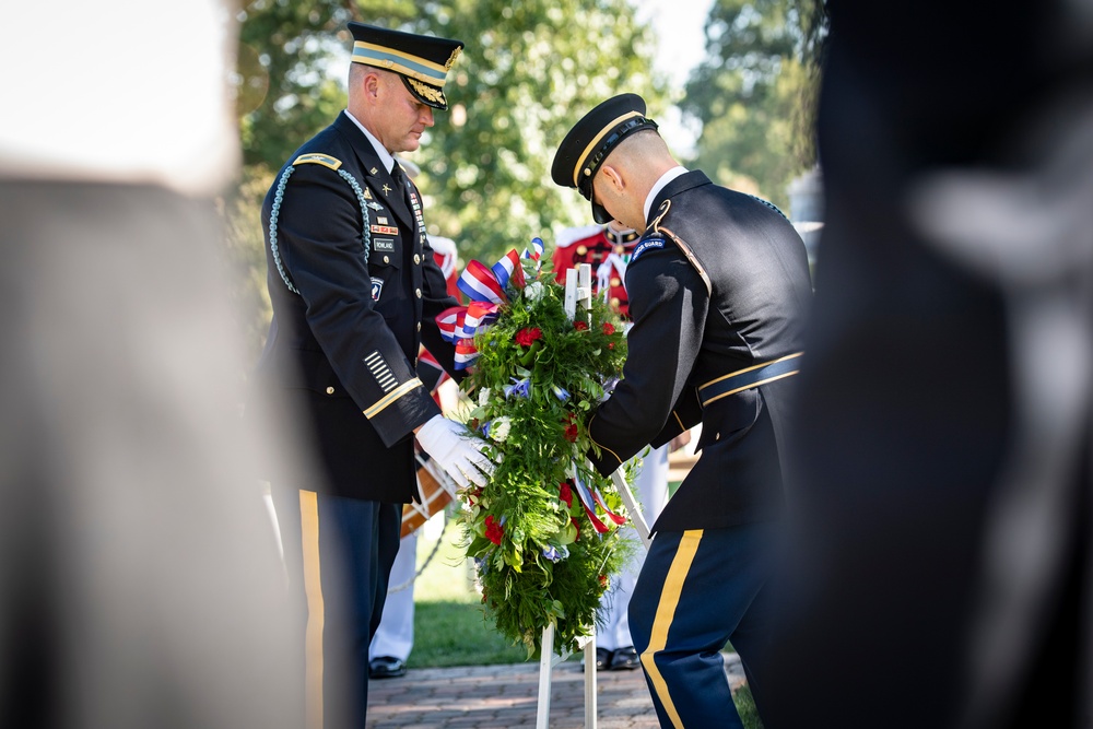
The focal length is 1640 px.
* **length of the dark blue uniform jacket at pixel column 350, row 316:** 0.76m.
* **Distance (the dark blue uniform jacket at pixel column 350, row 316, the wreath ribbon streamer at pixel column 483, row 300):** 0.32m.
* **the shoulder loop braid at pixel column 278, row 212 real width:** 0.21m.
